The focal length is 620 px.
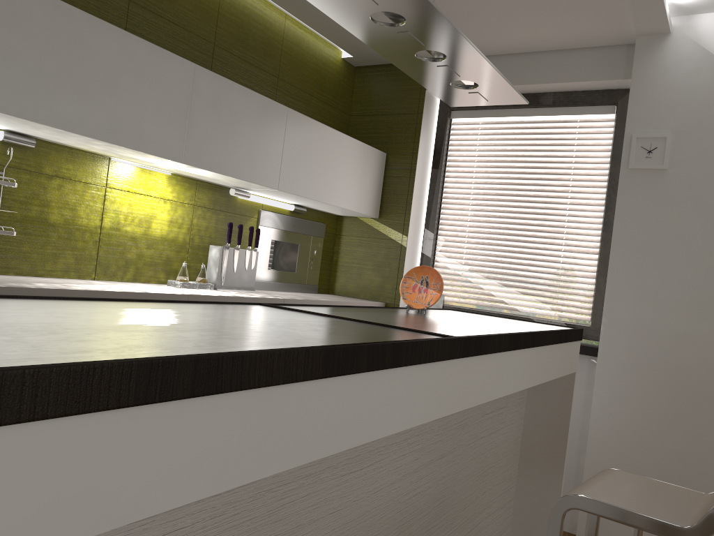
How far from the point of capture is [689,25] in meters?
3.12

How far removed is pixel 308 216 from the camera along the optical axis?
3.99 m

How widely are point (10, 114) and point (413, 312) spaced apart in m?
1.59

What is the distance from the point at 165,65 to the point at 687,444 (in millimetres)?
2949

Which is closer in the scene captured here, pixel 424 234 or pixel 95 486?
pixel 95 486

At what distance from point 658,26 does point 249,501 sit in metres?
3.04

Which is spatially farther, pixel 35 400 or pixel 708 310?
pixel 708 310

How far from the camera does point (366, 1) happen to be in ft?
5.42

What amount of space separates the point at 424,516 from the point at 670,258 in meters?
1.93

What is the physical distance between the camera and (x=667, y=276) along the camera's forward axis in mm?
3089

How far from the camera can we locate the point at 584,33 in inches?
129

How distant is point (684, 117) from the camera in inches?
122

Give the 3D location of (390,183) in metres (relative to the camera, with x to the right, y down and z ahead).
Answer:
(0.22, -0.55, 4.08)

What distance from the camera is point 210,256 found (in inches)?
125

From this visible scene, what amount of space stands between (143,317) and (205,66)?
227cm

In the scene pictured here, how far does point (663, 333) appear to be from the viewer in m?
3.08

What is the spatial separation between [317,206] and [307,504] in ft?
8.49

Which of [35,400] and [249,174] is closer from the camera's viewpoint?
[35,400]

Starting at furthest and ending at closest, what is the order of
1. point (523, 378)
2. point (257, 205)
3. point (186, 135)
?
point (257, 205) > point (186, 135) > point (523, 378)

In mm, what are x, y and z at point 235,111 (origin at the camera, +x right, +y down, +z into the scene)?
(-566, -728, 2874)

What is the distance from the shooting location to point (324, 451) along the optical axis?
42.3 inches

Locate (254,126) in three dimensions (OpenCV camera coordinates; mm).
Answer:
(-498, -683, 2992)

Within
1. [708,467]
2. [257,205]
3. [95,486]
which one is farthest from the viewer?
[257,205]
